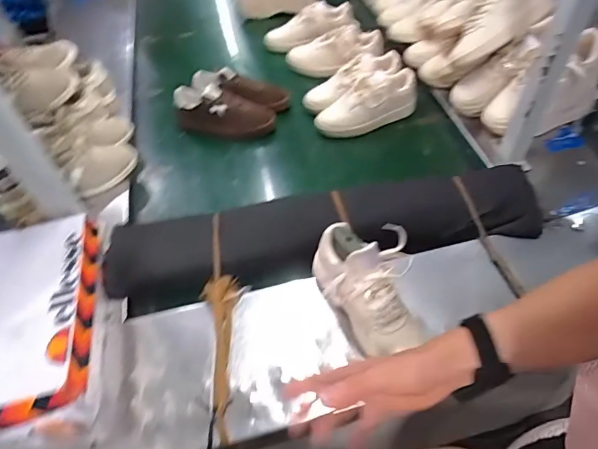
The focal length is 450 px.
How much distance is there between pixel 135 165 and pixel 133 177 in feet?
0.19

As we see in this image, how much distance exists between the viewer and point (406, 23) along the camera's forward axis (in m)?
1.21

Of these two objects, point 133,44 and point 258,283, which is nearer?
point 258,283

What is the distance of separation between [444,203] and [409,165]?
0.23 m

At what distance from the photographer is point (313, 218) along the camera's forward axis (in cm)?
87.6

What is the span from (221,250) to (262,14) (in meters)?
1.09

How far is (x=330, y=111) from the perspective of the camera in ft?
3.58

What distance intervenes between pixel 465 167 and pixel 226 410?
748mm

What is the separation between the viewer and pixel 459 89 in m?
0.97

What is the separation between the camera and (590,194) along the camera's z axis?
0.88 m

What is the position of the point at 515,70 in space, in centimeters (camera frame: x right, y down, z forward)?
(45.2, -32.1, 91.1)

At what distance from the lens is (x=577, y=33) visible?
0.73m

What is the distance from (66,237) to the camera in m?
0.74

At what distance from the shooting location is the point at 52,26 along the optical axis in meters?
2.15

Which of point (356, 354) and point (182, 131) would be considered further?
point (182, 131)

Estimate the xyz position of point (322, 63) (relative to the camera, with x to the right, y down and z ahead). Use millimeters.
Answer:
(68, -447, 1244)

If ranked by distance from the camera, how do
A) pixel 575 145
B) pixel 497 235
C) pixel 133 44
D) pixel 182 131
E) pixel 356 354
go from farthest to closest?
pixel 133 44, pixel 182 131, pixel 575 145, pixel 497 235, pixel 356 354

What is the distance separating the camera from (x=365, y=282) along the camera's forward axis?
66.6cm

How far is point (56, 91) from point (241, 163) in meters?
0.44

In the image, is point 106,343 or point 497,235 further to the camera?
point 497,235

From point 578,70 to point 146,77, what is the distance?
46.10 inches

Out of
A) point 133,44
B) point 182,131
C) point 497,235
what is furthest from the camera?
point 133,44

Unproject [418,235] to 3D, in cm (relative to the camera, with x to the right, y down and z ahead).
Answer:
(22.6, 2.1, 83.6)
